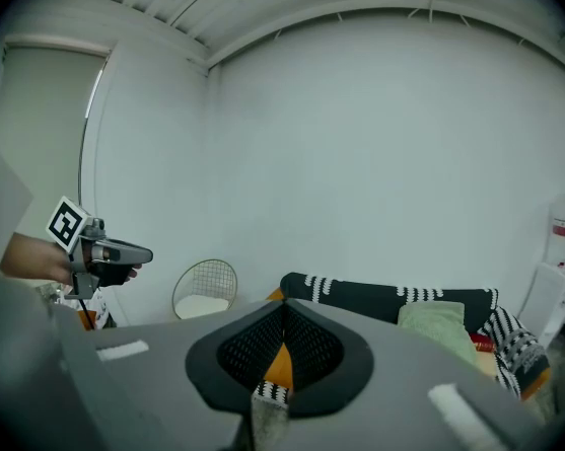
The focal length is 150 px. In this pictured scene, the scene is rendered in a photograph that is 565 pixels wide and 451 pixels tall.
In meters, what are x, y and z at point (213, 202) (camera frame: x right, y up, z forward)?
(-0.717, 0.243, 1.515)

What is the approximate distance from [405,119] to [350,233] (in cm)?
88.9

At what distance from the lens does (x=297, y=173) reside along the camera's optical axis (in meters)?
1.119

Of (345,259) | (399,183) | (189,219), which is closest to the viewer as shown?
(399,183)

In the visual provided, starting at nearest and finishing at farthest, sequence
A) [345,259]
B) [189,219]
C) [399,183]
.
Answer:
[399,183]
[345,259]
[189,219]

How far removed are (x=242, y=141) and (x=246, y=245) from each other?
0.959 metres

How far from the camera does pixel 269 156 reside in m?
1.190

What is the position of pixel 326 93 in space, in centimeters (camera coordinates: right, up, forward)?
(31.9, 99.5, 92.1)

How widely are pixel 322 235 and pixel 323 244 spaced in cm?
7.0

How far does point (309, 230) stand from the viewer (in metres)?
1.140

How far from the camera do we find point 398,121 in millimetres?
753

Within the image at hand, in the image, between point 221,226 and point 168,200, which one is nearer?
point 168,200

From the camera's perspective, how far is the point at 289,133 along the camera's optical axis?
109.1cm

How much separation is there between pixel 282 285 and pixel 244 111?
63.13 inches

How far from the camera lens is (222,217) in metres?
1.494

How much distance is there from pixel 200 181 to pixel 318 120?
1.220m

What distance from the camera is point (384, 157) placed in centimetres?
84.6

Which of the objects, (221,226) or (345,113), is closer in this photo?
(345,113)

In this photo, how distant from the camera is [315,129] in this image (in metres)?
1.008

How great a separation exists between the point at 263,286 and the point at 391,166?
1438 millimetres

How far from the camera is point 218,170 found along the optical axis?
143.1 cm

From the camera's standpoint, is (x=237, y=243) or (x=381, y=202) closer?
(x=381, y=202)

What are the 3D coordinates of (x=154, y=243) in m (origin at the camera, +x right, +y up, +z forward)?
(-1.095, -0.153, 1.100)
